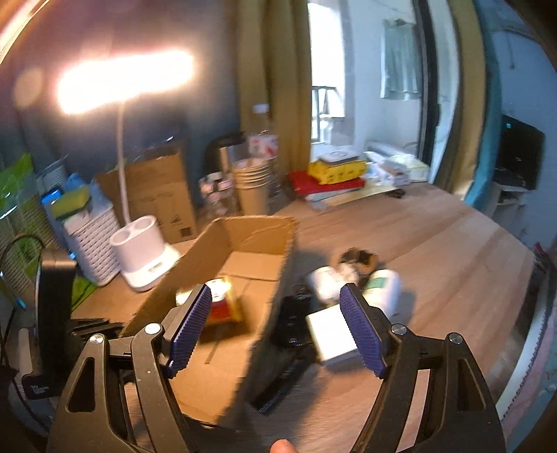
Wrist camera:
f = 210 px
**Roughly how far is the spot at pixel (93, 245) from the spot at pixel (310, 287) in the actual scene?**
34.6 centimetres

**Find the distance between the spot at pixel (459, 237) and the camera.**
32.5 centimetres

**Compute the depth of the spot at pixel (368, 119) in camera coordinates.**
207.4 centimetres

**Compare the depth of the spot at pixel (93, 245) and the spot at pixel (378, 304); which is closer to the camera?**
the spot at pixel (378, 304)

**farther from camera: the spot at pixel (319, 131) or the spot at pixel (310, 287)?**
the spot at pixel (319, 131)

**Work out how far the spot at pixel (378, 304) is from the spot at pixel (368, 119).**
248.8 centimetres

